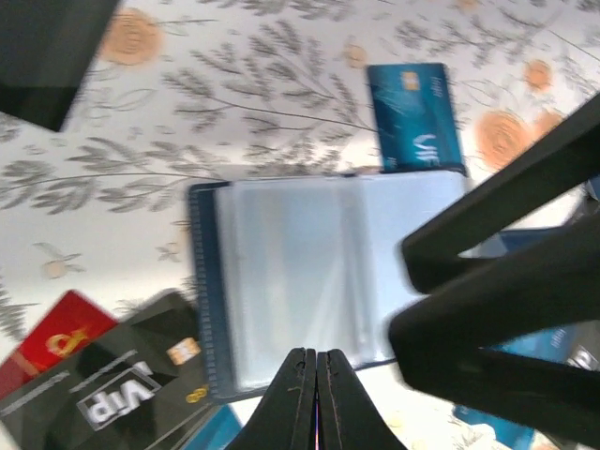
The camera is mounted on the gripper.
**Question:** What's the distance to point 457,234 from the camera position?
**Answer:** Around 0.096 meters.

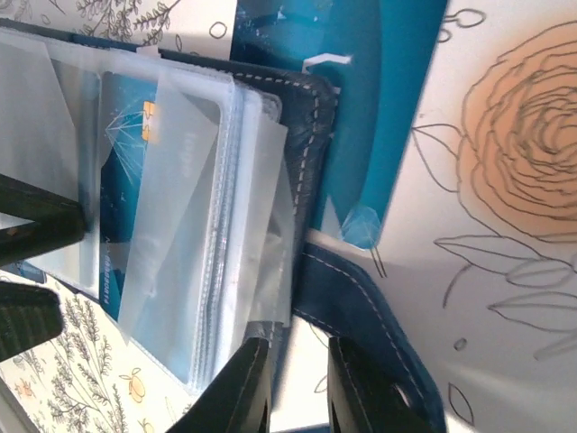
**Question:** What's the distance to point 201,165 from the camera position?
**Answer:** Around 0.099 meters.

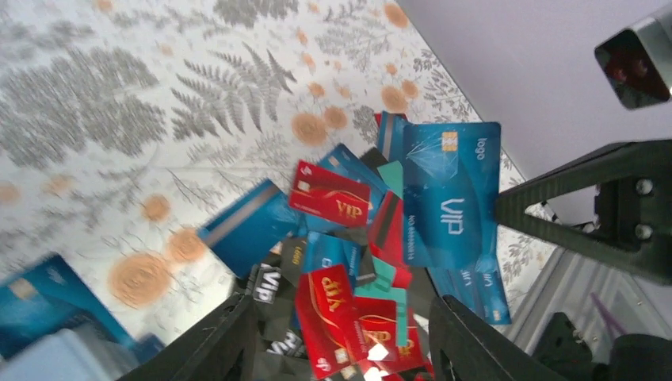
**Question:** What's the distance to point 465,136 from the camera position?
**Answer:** Around 0.192 meters.

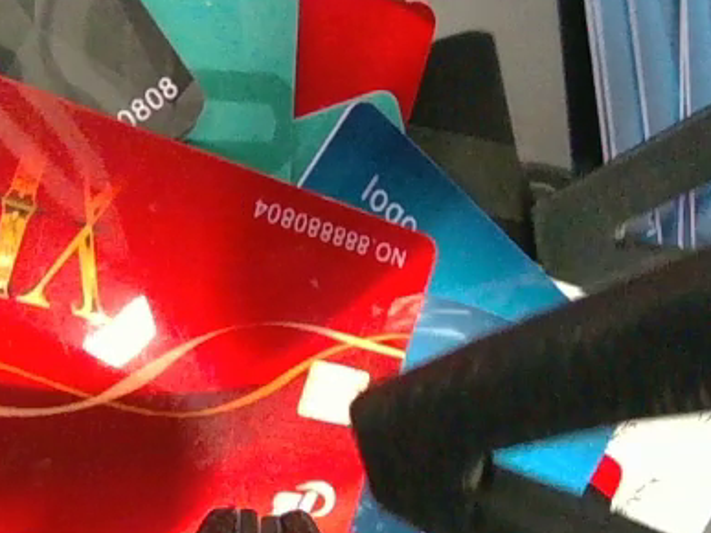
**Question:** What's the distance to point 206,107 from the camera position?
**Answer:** Around 0.103 meters.

